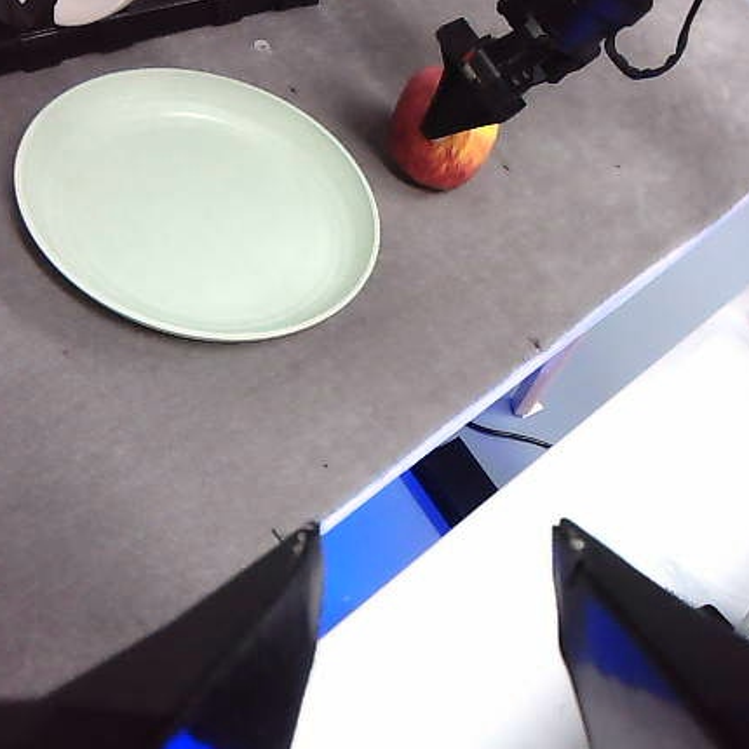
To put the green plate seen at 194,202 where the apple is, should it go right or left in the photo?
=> right
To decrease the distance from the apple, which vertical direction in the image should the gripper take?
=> up
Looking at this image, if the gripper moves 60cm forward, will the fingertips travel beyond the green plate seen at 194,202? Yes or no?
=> yes
